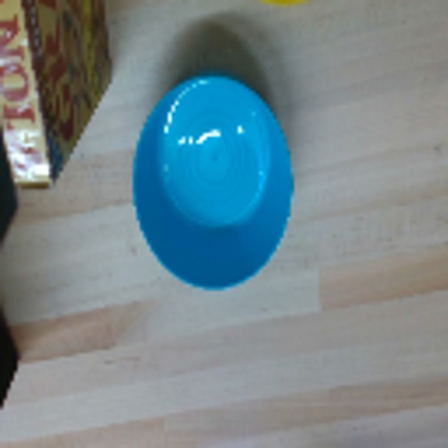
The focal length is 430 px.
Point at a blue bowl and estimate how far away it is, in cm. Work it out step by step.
Position in the image: (211, 183)
Edge pixels: (134, 183), (292, 183)
Apparent size = 292 - 134 = 158 px
Actual size ≈ 11.9 cm
Distance = focal length × actual size / apparent size = 430 × 11.9 / 158 = 32.4 cm
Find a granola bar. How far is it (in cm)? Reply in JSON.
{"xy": [50, 85], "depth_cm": 22.9}
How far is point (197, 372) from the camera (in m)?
0.417
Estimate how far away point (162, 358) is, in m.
0.411
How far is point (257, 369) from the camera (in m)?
0.417
